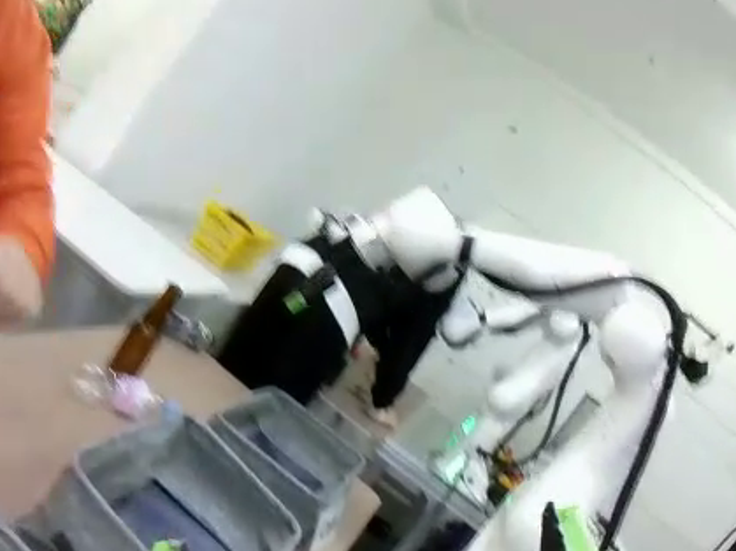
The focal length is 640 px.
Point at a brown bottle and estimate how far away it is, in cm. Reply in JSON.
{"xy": [144, 334], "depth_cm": 94.8}
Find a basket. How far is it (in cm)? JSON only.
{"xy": [234, 243], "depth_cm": 240.2}
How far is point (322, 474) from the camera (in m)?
1.15
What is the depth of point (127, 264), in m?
1.53
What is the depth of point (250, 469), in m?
0.90
